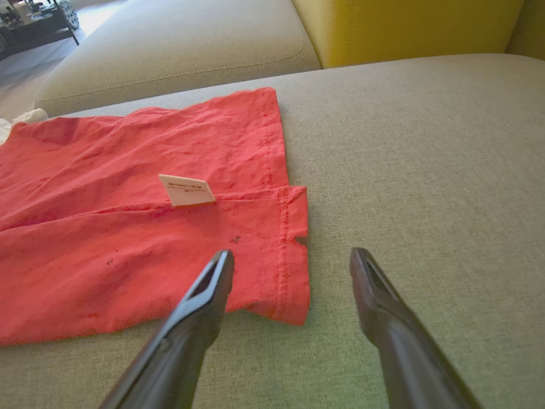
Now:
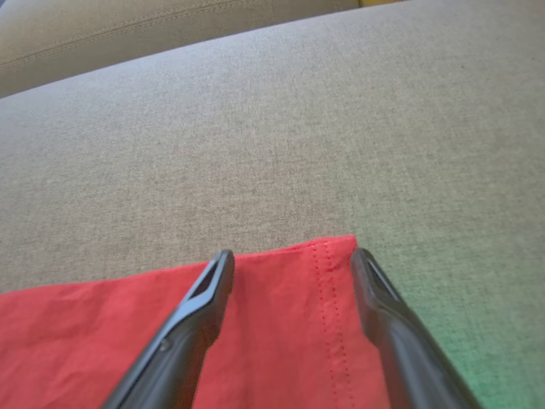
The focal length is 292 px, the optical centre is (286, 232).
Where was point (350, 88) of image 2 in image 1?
[307, 99]
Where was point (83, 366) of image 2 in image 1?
[160, 201]
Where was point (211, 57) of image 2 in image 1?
[228, 88]
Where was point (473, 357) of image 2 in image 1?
[357, 188]
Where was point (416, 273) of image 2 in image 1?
[333, 163]
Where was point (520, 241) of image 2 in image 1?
[383, 150]
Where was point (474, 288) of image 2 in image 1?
[360, 166]
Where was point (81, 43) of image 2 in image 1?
[126, 88]
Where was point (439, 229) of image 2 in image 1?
[346, 148]
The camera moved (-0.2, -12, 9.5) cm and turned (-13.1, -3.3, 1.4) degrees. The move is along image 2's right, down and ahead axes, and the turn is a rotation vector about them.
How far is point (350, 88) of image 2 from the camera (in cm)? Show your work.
Same point in image 1: (307, 99)
Lens distortion: small
With the camera's turn undone = (307, 99) rotated by (13.1, 3.3, -1.4) degrees = (324, 5)
Parallax in y = 5 − 88 = -83 px
Pixels from centre = 5 − 232 = -227 px
Depth = (focal length × move down − pixels from centre × move ahead) / parallax = (292 × (-12) − (-227) × 9.5) / (-83) = (-3504 − (-2156.5)) / (-83) = -1347.5 / (-83) = 16.2 cm
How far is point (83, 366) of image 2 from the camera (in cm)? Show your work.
Same point in image 1: (160, 201)
Lens distortion: small
With the camera's turn undone = (160, 201) rotated by (13.1, 3.3, -1.4) degrees = (172, 135)
Parallax in y = 135 − 366 = -231 px
Pixels from centre = 135 − 232 = -97 px
Depth = (focal length × move down − pixels from centre × move ahead) / parallax = (292 × (-12) − (-97) × 9.5) / (-231) = (-3504 − (-921.5)) / (-231) = -2582.5 / (-231) = 11.2 cm
